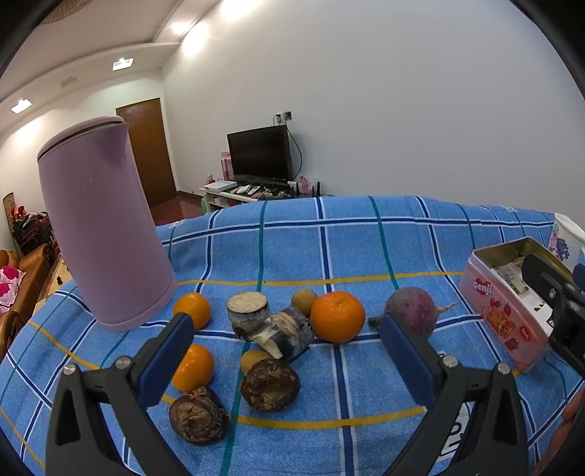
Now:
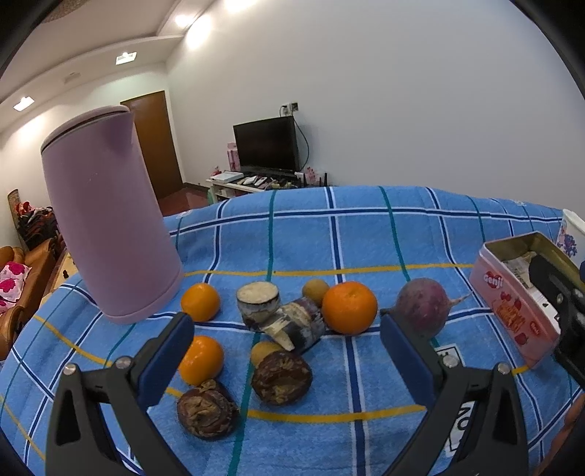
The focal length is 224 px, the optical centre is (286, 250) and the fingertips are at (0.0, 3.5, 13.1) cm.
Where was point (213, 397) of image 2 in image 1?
[204, 403]
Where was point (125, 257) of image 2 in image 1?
[119, 266]
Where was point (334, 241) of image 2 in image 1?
[324, 251]
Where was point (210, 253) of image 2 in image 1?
[202, 263]
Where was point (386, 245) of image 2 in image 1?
[375, 255]
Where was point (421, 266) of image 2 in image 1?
[410, 274]
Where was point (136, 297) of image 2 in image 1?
[130, 305]
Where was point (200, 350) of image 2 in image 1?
[192, 358]
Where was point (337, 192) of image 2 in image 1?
[327, 202]
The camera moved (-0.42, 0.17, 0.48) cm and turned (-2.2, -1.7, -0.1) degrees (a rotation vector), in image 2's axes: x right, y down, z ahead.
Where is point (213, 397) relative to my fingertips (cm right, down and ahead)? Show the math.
Match in image 1: (204, 403)
Lens distortion: too large to triangulate
Depth by eye ≈ 11.8 cm
Right of the camera ≈ -4.8 cm
Down from the camera ≈ 9.6 cm
From the fingertips = (right, down, depth) − fingertips = (-4.8, 9.6, 11.8) − (0.0, 3.5, 13.1) = (-4.8, 6.1, -1.3) cm
Between the fingers? no
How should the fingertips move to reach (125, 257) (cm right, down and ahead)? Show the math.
Match in image 1: (119, 266)
Lens distortion: too large to triangulate
Depth by eye ≈ 18.8 cm
Right of the camera ≈ -16.6 cm
Down from the camera ≈ 0.7 cm
From the fingertips = (right, down, depth) − fingertips = (-16.6, 0.7, 18.8) − (0.0, 3.5, 13.1) = (-16.6, -2.8, 5.7) cm
Between the fingers? no
